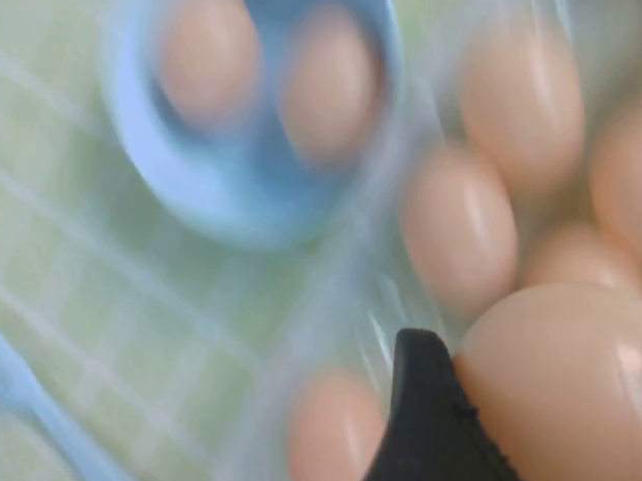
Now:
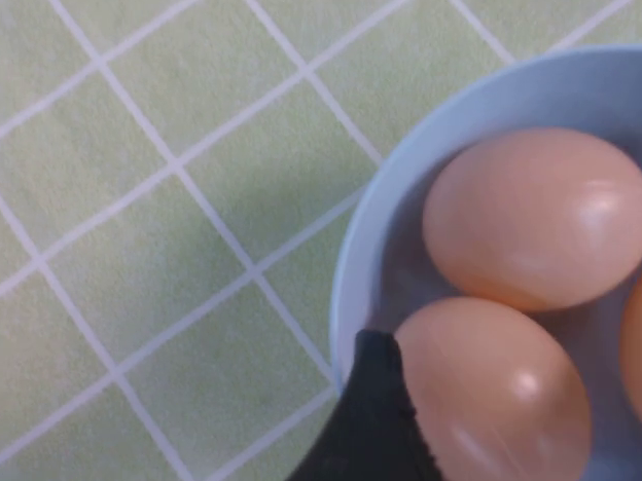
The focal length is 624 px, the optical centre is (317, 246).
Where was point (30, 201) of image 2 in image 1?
[23, 179]
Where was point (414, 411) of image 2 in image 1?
on the gripper
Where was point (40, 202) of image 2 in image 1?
[29, 177]
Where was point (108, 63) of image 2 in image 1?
[35, 85]
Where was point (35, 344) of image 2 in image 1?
[54, 251]
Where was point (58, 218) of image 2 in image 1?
[40, 181]
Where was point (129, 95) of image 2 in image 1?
[52, 98]
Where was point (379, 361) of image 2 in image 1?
on the gripper
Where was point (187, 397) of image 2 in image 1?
[140, 244]
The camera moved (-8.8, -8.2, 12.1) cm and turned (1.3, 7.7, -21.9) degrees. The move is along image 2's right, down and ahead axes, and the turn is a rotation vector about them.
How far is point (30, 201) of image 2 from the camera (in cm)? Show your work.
Same point in image 1: (23, 179)
Lens distortion: small
With the camera's turn undone = (23, 179) rotated by (-1.3, -7.7, 21.9) degrees = (-35, 60)
Parallax in y = 60 − 201 = -141 px
Pixels from centre = 60 − 246 = -186 px
Depth = (focal length × move down − pixels from centre × move ahead) ÷ parallax = (624 × (-8.2) − (-186) × 12.1) ÷ (-141) = (-5116.8 − (-2250.6)) ÷ (-141) = -2866.2 ÷ (-141) = 20.3 cm
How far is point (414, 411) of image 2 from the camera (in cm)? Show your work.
Same point in image 1: it moves with the camera, so can't triangulate
Depth by eye ≈ 8.5 cm
